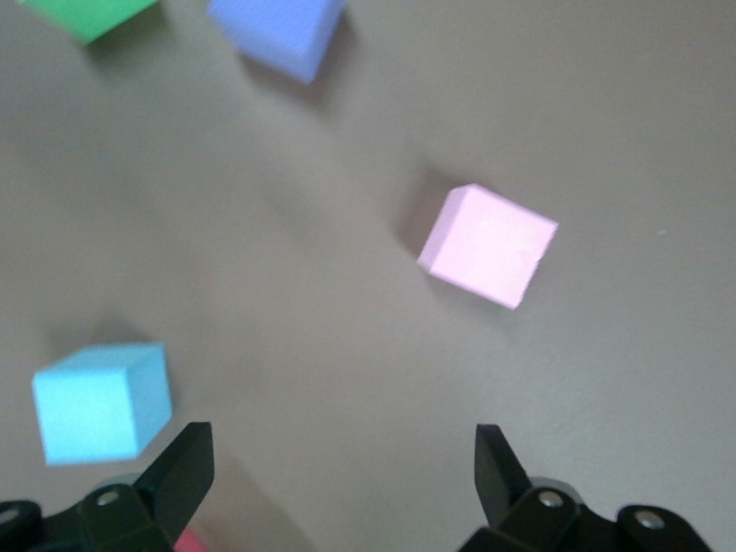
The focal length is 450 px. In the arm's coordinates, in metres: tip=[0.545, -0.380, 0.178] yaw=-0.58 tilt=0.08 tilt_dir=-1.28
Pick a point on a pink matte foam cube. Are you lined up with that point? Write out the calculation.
Pink matte foam cube: pixel (487, 244)
Spot straight below the gripper: (344, 328)
Error right in the image ≈ 0.091 m
Error up in the image ≈ 0.067 m
Image right, in the arm's axes = (cos(yaw), sin(yaw)) = (cos(-0.58), sin(-0.58)) = (0.836, -0.548)
Image up, in the arm's axes = (-sin(yaw), cos(yaw)) = (0.548, 0.836)
Move = error right × image right + error up × image up = 0.091 × (0.836, -0.548) + 0.067 × (0.548, 0.836) = (0.113, 0.006) m
Target = tip + move = (0.545, -0.380) + (0.113, 0.006) = (0.658, -0.374) m
Length of the move = √(0.113² + 0.006²) = 0.113 m
Lined up (within 0.02 m)? 0.113 ≥ 0.02, so no
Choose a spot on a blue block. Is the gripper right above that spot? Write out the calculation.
Blue block: pixel (104, 401)
Spot straight below the gripper: (344, 328)
Error right in the image ≈ -0.157 m
Error up in the image ≈ -0.030 m
Image right, in the arm's axes = (cos(yaw), sin(yaw)) = (cos(-0.58), sin(-0.58)) = (0.836, -0.548)
Image up, in the arm's axes = (-sin(yaw), cos(yaw)) = (0.548, 0.836)
Move = error right × image right + error up × image up = -0.157 × (0.836, -0.548) + (-0.030) × (0.548, 0.836) = (-0.148, 0.061) m
Target = tip + move = (0.545, -0.380) + (-0.148, 0.061) = (0.397, -0.319) m
Length of the move = √((-0.148)² + 0.061²) = 0.160 m
Lined up (within 0.02 m)? 0.160 ≥ 0.02, so no
